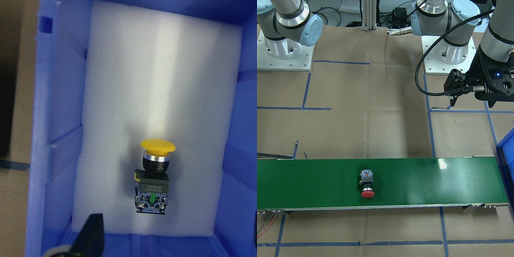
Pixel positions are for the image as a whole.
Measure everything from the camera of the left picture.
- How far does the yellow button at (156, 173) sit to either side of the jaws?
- 1.6 centimeters left
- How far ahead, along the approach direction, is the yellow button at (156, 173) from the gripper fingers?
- 11.3 centimeters
